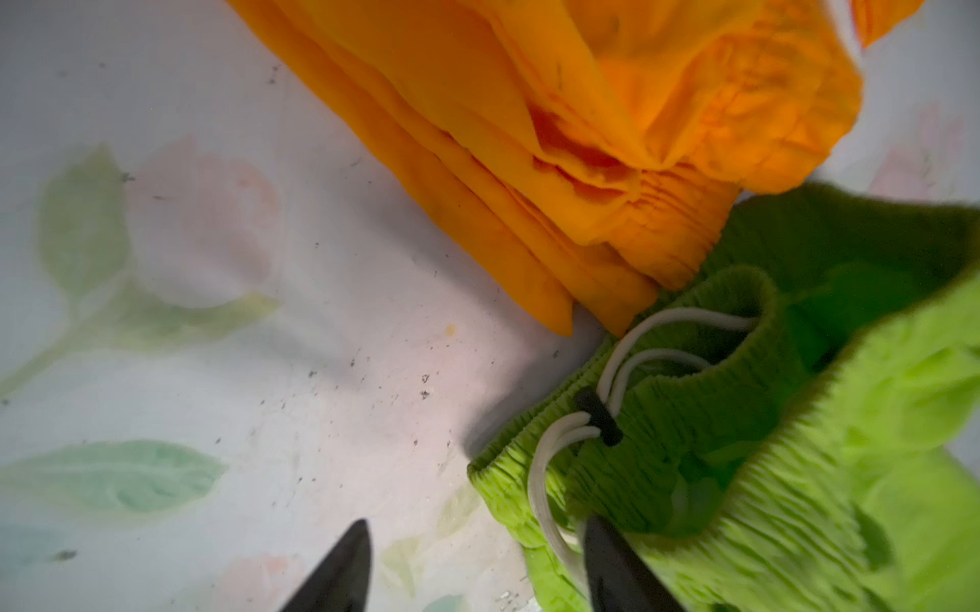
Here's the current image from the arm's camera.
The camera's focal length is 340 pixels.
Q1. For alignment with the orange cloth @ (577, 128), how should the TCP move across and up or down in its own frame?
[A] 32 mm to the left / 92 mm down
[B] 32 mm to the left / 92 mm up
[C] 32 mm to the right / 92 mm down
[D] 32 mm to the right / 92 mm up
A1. D

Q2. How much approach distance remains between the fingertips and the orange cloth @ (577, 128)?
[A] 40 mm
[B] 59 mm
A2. B

